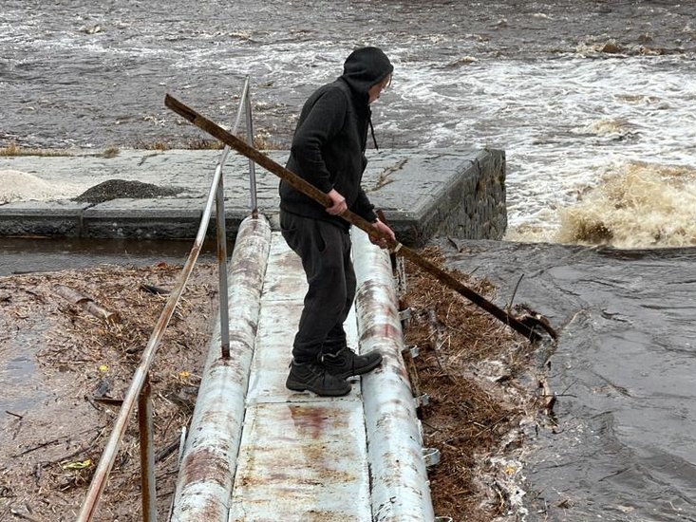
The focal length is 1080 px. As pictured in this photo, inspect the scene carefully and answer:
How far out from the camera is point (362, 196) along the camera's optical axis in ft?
17.4

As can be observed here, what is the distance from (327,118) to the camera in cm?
481

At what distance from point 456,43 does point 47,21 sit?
427 inches

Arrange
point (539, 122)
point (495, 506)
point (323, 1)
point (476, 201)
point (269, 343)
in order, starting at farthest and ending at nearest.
point (323, 1) → point (539, 122) → point (476, 201) → point (269, 343) → point (495, 506)

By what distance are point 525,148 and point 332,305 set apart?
988 cm

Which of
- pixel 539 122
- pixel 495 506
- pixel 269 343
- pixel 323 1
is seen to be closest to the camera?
pixel 495 506

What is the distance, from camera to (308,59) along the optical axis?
2064 centimetres

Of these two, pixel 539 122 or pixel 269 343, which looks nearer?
pixel 269 343

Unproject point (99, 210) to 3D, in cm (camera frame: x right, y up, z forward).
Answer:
(-197, 40, 862)

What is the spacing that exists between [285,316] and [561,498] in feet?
6.56

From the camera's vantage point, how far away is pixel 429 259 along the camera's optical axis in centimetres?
791

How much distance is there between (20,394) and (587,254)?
14.7 ft

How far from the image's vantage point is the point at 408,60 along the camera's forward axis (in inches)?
793

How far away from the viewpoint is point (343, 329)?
215 inches

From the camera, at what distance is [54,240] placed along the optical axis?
8727 mm

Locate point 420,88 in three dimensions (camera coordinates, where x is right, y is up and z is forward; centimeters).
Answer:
(121, 290, 1805)

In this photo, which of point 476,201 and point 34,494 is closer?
point 34,494

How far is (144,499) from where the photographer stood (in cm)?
329

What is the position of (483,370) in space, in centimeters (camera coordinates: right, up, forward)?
(79, -64, 622)

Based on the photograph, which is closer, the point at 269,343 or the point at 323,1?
the point at 269,343

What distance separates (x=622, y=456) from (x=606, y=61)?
14861mm

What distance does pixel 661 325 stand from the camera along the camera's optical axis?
7.11 metres

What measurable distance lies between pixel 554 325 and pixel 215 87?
1281 centimetres
